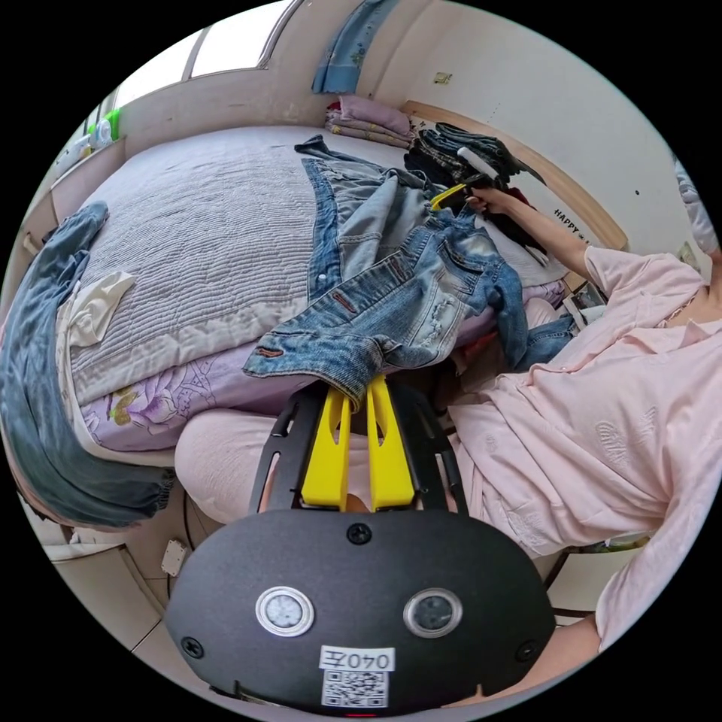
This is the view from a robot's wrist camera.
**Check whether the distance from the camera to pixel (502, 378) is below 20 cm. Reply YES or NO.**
NO

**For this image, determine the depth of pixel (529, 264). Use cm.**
69.5

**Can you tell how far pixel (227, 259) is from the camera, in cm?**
23.6

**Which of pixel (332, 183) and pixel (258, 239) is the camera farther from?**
pixel (332, 183)

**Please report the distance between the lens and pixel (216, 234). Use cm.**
25.1

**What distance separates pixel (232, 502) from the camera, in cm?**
15.2

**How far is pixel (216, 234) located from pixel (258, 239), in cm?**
7.9

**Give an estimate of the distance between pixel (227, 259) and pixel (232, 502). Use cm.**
30.0

